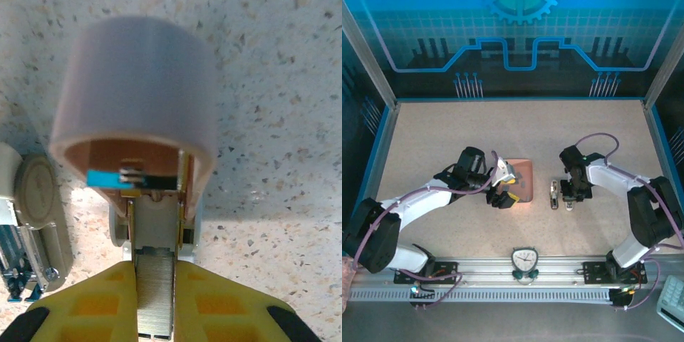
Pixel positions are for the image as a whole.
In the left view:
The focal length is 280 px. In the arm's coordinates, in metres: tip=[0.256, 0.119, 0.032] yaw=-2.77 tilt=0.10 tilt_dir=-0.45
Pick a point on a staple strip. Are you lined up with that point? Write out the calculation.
Staple strip: at (154, 285)
Going straight down, the gripper lands at: (156, 277)
Error right in the image ≈ -0.001 m
Error up in the image ≈ -0.002 m
Image right, in the arm's axes = (cos(yaw), sin(yaw)) = (cos(-2.77), sin(-2.77)) = (-0.932, -0.363)
Image up, in the arm's axes = (-sin(yaw), cos(yaw)) = (0.363, -0.932)
Move = error right × image right + error up × image up = -0.001 × (-0.932, -0.363) + (-0.002) × (0.363, -0.932) = (0.000, 0.002) m
Target = tip + move = (0.256, 0.119) + (0.000, 0.002) = (0.256, 0.121) m
Length of the move = √(0.000² + 0.002²) = 0.002 m
Lined up (within 0.02 m)? 0.002 < 0.02, so yes
